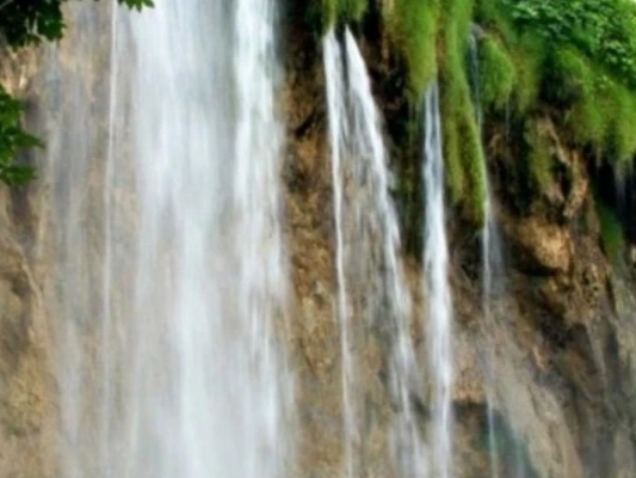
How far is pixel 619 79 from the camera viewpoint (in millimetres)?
23192

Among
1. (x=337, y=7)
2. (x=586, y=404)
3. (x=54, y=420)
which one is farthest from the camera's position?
(x=586, y=404)

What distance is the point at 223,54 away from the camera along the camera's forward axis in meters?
16.6

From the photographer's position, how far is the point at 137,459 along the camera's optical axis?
15.0 meters

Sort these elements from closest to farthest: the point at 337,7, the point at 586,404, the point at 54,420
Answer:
the point at 54,420 < the point at 337,7 < the point at 586,404

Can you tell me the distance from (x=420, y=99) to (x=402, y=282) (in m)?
2.59

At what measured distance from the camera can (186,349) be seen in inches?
622

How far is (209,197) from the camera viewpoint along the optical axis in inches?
641

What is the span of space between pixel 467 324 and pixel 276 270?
4.66 m

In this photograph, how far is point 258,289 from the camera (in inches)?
657

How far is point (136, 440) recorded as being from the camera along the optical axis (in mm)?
15075

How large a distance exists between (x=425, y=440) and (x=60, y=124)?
24.3 ft

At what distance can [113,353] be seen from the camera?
15162mm

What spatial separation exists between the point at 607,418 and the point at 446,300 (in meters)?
5.05

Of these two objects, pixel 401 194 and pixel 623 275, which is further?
pixel 623 275

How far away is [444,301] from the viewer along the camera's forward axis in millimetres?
19662

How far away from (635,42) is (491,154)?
422 cm

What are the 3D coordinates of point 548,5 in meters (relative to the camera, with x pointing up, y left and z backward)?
(3.92, -3.87, -22.73)

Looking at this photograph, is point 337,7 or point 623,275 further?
point 623,275

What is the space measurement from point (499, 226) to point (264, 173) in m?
5.83

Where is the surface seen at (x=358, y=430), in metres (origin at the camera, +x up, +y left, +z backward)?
(-2.55, -0.54, -18.01)

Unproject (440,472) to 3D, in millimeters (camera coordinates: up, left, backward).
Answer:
(-3366, -1775, -19515)
